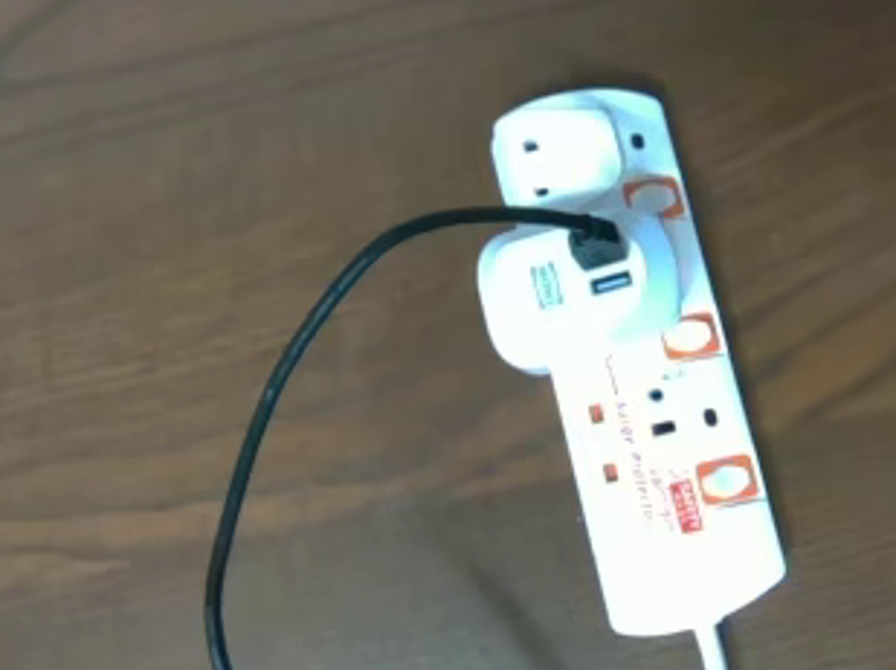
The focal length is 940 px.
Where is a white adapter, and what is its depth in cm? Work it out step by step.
Position in the image: (610, 323)
Edges: (541, 98), (692, 629)
Size in the image = √((692 − 541)² + (629 − 98)²) = 552 px
Physical size ≈ 20.7 cm
Distance from the camera = focal length × physical size / size in the image = 940 × 20.7 / 552 = 35.2 cm
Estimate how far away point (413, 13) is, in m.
0.41
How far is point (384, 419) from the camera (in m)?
0.39
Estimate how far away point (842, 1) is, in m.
0.38
